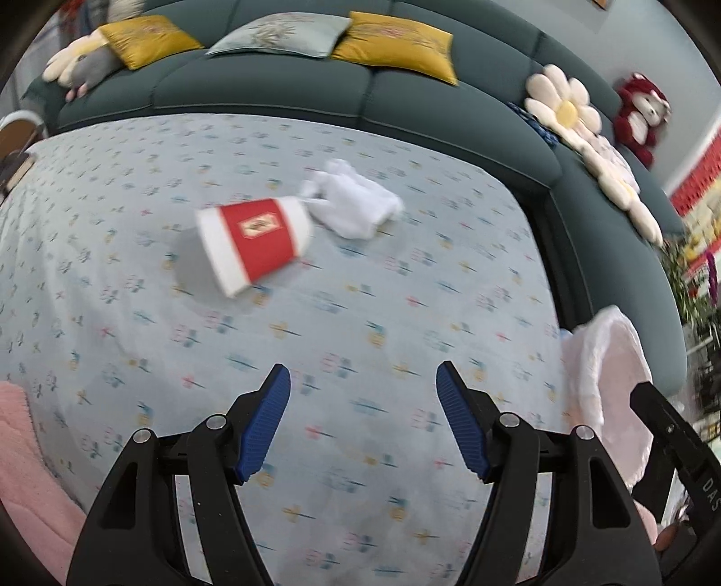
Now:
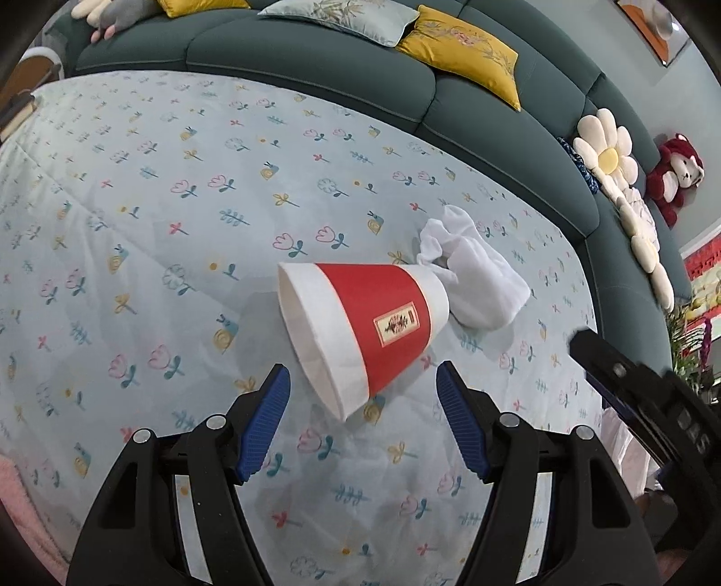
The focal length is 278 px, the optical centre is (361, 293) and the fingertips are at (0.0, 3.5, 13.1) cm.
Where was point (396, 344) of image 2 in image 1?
[260, 238]
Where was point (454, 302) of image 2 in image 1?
[333, 221]
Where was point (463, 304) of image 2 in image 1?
[340, 221]
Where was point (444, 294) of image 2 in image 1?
[302, 207]
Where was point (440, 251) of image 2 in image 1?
[317, 189]
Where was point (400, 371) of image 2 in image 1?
[279, 266]
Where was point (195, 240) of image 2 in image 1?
[156, 216]
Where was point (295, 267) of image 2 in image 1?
[202, 209]
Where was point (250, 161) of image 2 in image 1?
[192, 166]
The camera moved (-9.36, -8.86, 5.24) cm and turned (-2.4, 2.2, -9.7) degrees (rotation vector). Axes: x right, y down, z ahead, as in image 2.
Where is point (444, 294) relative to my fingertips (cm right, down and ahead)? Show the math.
Same point in image 1: (302, 207)
Lens distortion: small
With the camera's turn undone = (302, 207) rotated by (2.4, -2.2, 9.7) degrees = (307, 183)
Shift in x = 307 − 444 = -137 px
Pixels from centre = 307 − 361 = -54 px
Depth = (focal length × move right − pixels from centre × move ahead) / shift = (278 × (-9.36) − (-54) × 5.24) / (-137) = (-2602.08 − (-282.96)) / (-137) = -2319.12 / (-137) = 16.9 cm
Right of the camera ≈ 5.2 cm
Down from the camera ≈ 0.1 cm
Offset = (right, down, depth) − fingertips = (5.2, 0.1, 16.9) − (0.0, 3.5, 13.1) = (5.2, -3.4, 3.8) cm
Between the fingers? no
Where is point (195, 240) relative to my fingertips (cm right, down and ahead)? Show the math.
Same point in image 1: (156, 216)
Lens distortion: too large to triangulate
Depth ≈ 15.8 cm
Right of the camera ≈ -11.0 cm
Down from the camera ≈ -3.4 cm
Offset = (right, down, depth) − fingertips = (-11.0, -3.4, 15.8) − (0.0, 3.5, 13.1) = (-11.0, -6.9, 2.7) cm
Between the fingers? no
